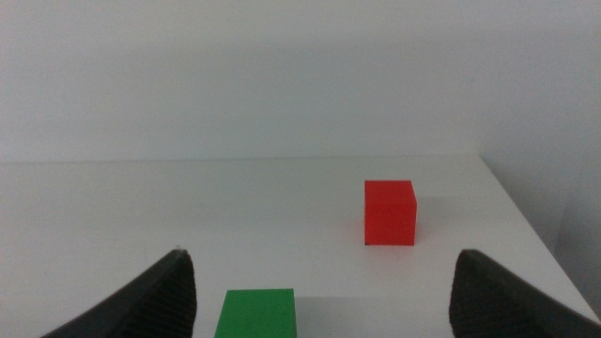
If someone looked at this image through the back of the sheet, on which side of the small matte red cube at (391, 202) would they see the small matte green cube at (257, 310), right or left?
right
On which side of the small matte red cube at (391, 202), left or right as the camera sees it, should a brace go so it doesn't tip when the gripper pushes it sideways?
right
